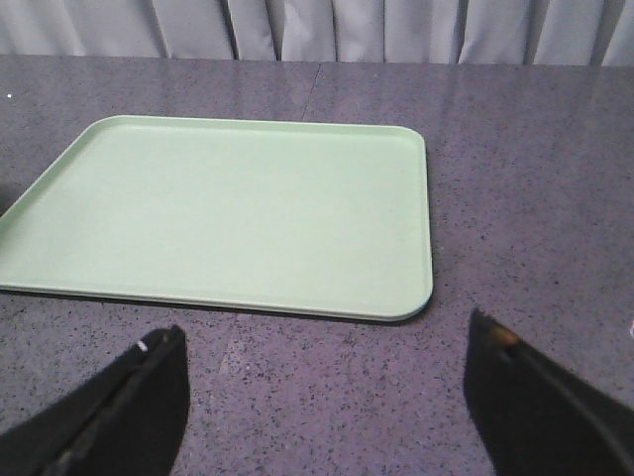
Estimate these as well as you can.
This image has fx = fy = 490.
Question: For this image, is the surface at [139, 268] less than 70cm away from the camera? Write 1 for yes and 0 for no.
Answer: 1

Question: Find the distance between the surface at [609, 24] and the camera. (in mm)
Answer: 630

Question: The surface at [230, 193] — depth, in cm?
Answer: 46.3

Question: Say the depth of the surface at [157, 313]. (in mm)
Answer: 365

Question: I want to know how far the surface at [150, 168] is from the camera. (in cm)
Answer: 50.6

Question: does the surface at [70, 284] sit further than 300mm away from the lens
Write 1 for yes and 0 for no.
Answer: 1

